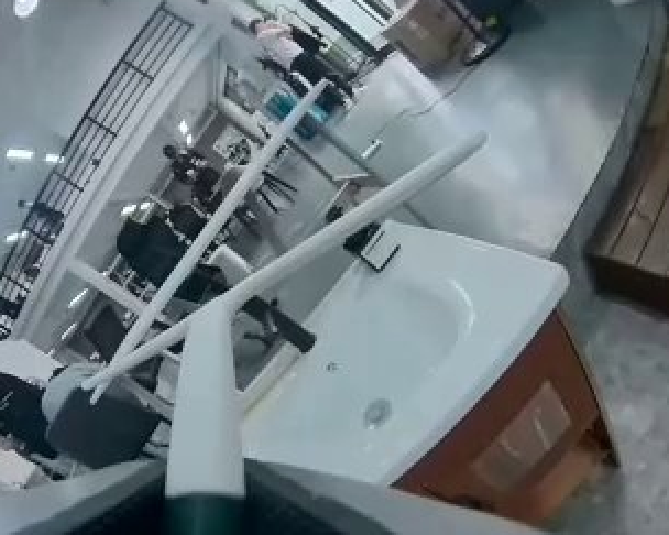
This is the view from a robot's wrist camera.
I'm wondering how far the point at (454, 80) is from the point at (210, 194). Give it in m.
Around 3.014 metres
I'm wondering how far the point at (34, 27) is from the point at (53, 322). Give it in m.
Around 5.491 metres
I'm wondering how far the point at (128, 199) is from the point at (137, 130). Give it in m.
Around 1.300 metres
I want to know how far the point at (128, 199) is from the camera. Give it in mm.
Around 5294 millimetres
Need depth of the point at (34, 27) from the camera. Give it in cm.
Around 323.7 centimetres
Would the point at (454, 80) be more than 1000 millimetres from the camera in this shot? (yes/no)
Yes
